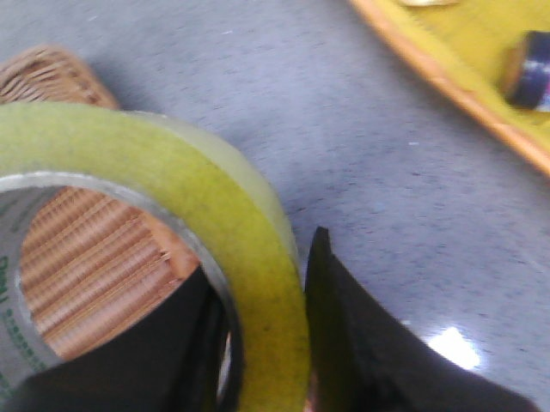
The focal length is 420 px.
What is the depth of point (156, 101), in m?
0.355
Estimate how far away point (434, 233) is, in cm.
29.0
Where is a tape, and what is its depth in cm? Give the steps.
Location: (167, 167)
Edge pixels: (29, 104), (307, 340)
Span in the image = √((307 − 29)² + (340 − 104)²) = 365 px
Real span ≈ 7.7 cm
Distance from the camera = focal length × real span / span in the image = 420 × 7.7 / 365 = 8.9 cm
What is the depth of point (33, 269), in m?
0.326
